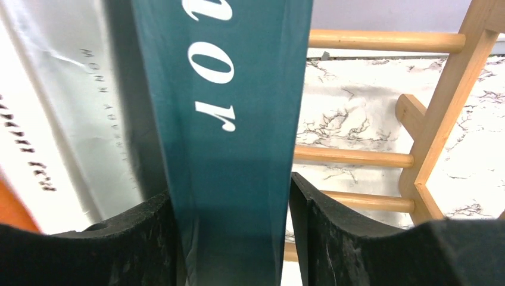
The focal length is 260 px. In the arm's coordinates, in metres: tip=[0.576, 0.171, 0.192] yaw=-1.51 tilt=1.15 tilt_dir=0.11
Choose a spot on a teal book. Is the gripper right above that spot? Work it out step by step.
Teal book: pixel (232, 119)
Spot straight below the gripper: (242, 176)
Gap right in the picture: about 0.008 m, ignoring height (the point only appears left of the landing spot because of the viewpoint)
Gap up in the picture: about 0.006 m
Picture right, in the arm's axes = (cos(yaw), sin(yaw)) = (cos(-1.51), sin(-1.51)) = (0.061, -0.998)
Picture up, in the arm's axes = (-sin(yaw), cos(yaw)) = (0.998, 0.061)
Move = gap right * picture right + gap up * picture up = 0.008 * (0.061, -0.998) + 0.006 * (0.998, 0.061) = (0.006, -0.008) m
Goal = tip + move = (0.576, 0.171) + (0.006, -0.008) = (0.582, 0.163) m
Distance to move = sqrt(0.006^2 + (-0.008)^2) = 0.010 m
Lined up (within 0.02 m)? 0.010 < 0.02, so yes
